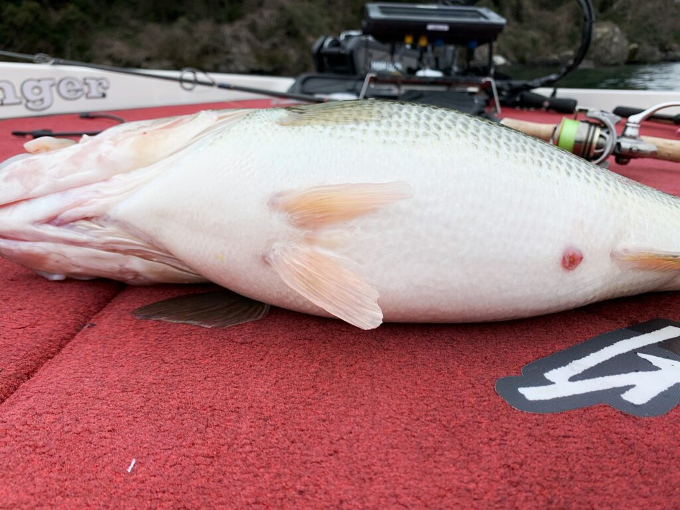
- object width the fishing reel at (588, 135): 7 centimeters
